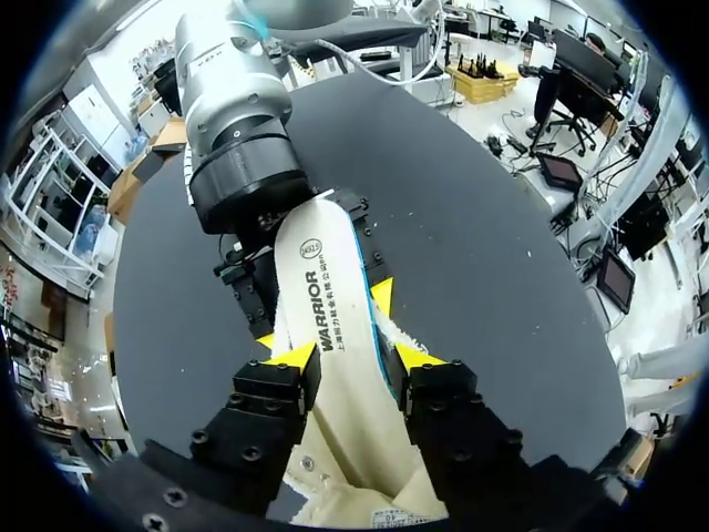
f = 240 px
Which is the more distant of pixel (540, 213) and pixel (242, 188)?
A) pixel (242, 188)
B) pixel (540, 213)
B
Is it the case that pixel (314, 285) lies farther from the camera than pixel (414, 125)?
A) Yes
B) No
B
So is pixel (509, 133) further from the camera than 70 centimeters, would you say?
A) Yes
B) No
A
Range to pixel (305, 67)?
A) 38.0 centimeters
B) 17.4 centimeters
C) 83.1 centimeters
D) 7.9 centimeters
C
